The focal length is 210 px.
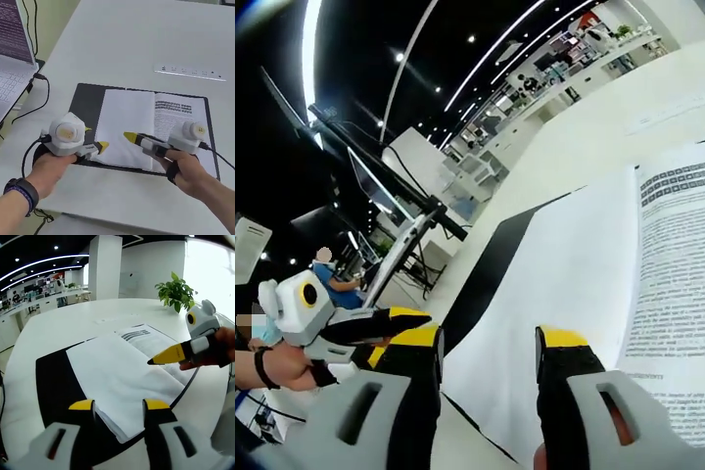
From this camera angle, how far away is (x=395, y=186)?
0.588m

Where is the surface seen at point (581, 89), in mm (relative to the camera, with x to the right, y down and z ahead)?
(1083, -1480, 1472)

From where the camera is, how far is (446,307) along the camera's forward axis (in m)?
0.366

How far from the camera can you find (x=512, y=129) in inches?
94.56

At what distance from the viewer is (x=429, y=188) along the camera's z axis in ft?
14.059

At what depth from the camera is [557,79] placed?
3.898 m

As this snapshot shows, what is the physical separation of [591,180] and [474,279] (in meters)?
0.249

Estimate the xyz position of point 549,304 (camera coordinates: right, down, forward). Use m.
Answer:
(0.073, 0.064, 0.173)

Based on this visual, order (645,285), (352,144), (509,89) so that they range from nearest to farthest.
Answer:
(645,285)
(352,144)
(509,89)

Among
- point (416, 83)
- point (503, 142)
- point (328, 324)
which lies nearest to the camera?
point (328, 324)

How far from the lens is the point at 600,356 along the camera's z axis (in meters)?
0.097

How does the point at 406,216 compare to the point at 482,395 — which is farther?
the point at 406,216

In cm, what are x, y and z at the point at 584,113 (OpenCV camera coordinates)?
(35.2, -38.9, 49.6)

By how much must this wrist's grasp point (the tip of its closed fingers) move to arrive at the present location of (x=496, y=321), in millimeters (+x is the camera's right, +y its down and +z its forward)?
(15, 35, 99)

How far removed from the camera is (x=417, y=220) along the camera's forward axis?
1.487ft

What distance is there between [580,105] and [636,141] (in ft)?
1.895

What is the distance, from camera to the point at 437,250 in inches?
74.16

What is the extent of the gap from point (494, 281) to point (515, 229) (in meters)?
0.108

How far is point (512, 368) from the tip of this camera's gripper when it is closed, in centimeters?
6.3

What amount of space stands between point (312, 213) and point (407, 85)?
11.253 feet

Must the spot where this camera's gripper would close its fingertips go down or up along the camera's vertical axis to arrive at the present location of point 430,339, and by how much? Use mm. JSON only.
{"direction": "up", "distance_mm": 19}

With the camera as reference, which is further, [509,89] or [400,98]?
[509,89]

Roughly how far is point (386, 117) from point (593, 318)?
4403 mm

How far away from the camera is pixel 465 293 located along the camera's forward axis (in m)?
0.341

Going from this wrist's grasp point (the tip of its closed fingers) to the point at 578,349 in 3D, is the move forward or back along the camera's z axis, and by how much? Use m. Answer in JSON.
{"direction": "back", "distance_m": 0.049}

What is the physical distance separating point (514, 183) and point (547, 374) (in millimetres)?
541
